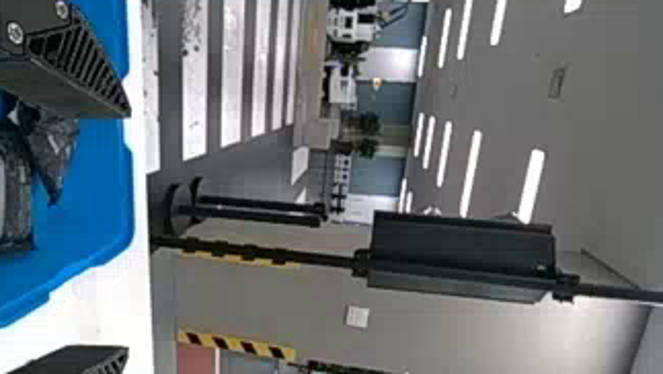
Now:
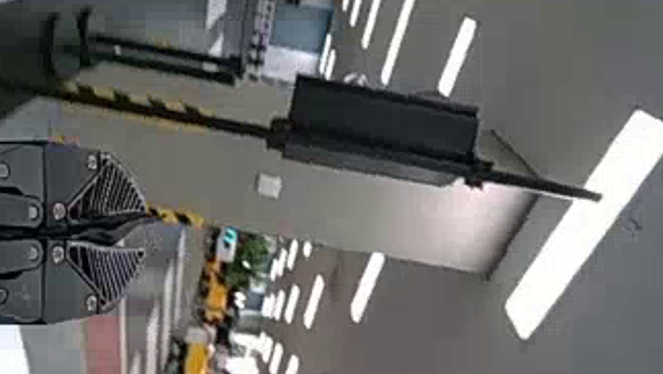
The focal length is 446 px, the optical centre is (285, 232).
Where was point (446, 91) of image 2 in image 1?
[524, 216]
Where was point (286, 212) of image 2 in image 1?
[376, 342]
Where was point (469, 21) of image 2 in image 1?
[537, 152]
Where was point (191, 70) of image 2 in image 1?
[281, 217]
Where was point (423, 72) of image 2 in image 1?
[501, 204]
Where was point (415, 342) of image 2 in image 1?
out of view
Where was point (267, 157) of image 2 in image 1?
[354, 287]
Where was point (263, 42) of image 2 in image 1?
[343, 191]
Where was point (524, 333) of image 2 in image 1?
out of view
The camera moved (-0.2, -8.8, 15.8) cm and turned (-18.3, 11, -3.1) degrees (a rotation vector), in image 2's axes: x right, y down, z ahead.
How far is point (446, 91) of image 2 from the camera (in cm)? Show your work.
Match in image 1: (524, 216)
Lens distortion: small
With the camera's turn undone = (524, 216) rotated by (18.3, -11, 3.1) degrees = (437, 85)
Parallax in x = 437 - 446 = -9 px, too small to triangulate
Depth by eye: about 408.4 cm
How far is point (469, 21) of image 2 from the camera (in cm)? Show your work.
Match in image 1: (537, 152)
Lens distortion: small
With the camera's turn undone = (537, 152) rotated by (18.3, -11, 3.1) degrees = (461, 18)
Parallax in x = 461 - 469 = -8 px, too small to triangulate
Depth by eye: about 392.7 cm
